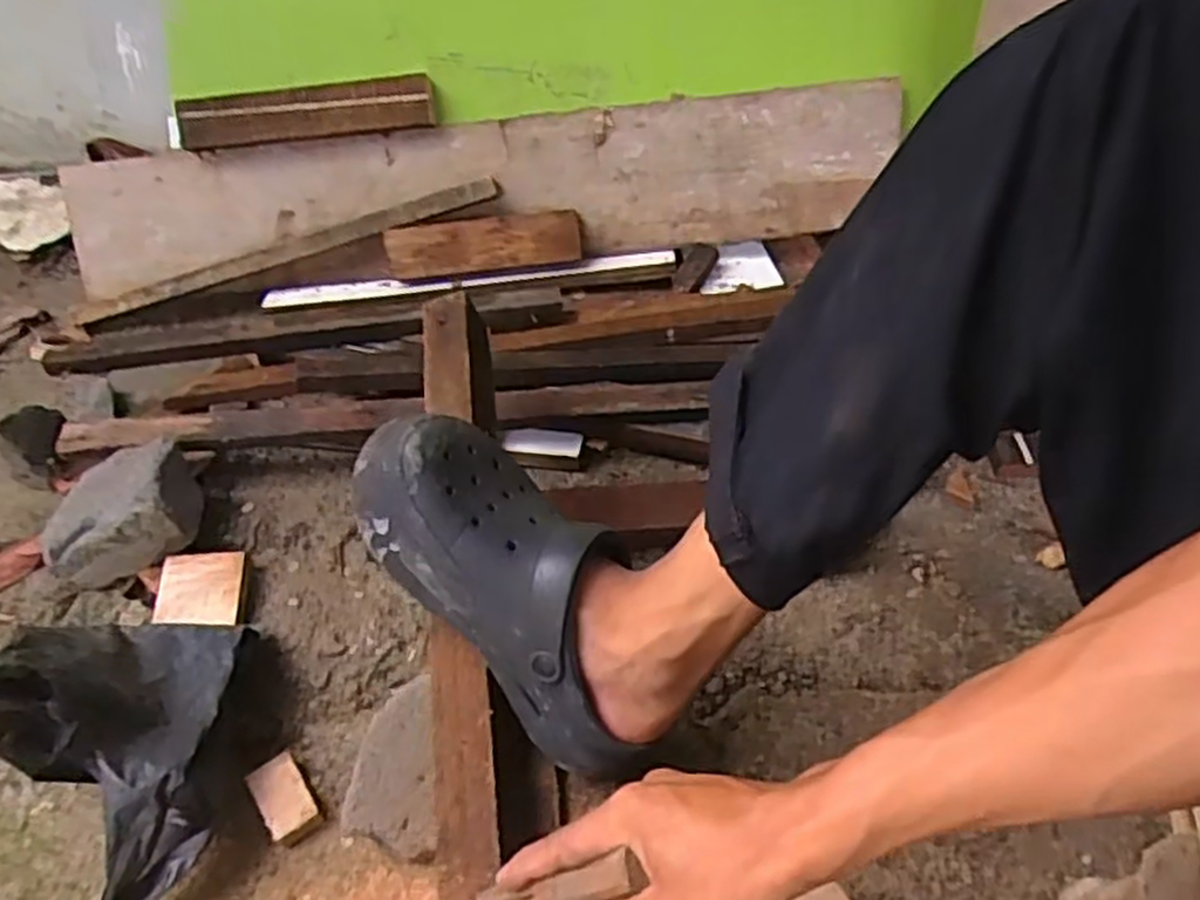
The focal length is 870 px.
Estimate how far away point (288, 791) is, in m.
0.681
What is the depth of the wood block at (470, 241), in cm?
103.6
